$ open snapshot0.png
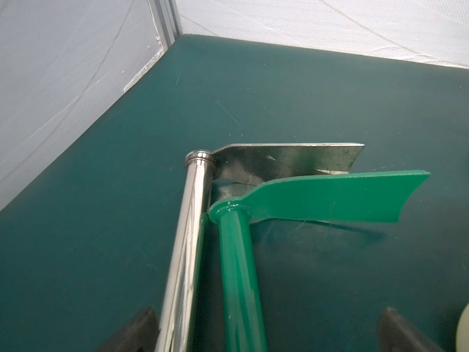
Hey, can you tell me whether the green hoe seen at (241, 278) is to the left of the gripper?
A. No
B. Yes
B
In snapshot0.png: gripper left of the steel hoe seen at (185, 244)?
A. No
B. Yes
A
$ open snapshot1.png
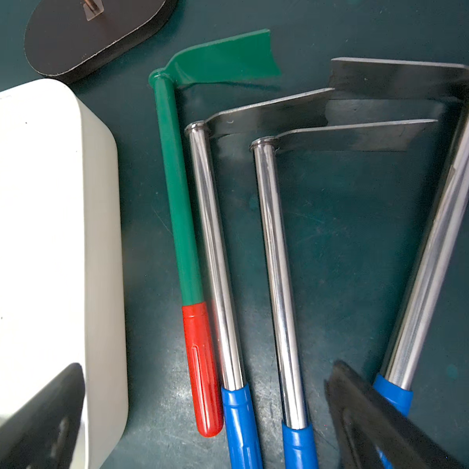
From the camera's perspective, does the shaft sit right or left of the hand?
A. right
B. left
A
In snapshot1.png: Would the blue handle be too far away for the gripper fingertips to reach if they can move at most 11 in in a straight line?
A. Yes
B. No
B
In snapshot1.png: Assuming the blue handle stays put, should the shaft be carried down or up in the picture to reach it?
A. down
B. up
A
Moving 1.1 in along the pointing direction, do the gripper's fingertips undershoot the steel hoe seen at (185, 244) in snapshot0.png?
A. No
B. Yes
B
